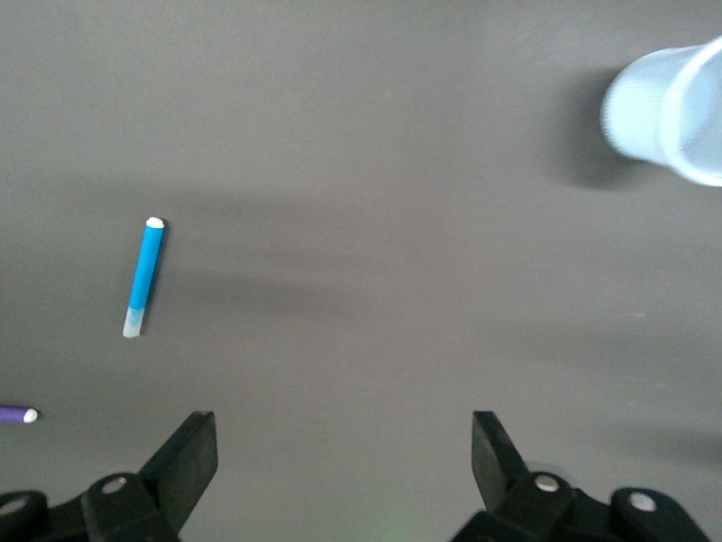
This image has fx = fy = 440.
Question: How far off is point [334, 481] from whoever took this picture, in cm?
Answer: About 50.1 centimetres from the camera.

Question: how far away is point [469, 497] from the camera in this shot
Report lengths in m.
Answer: Roughly 0.497 metres from the viewpoint.

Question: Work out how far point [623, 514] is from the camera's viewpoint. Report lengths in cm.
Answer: It's about 9.2 centimetres away.

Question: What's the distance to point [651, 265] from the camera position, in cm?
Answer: It's 38.8 centimetres away.

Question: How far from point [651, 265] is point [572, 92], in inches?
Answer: 6.8 inches or so.

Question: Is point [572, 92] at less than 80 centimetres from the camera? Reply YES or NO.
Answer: YES

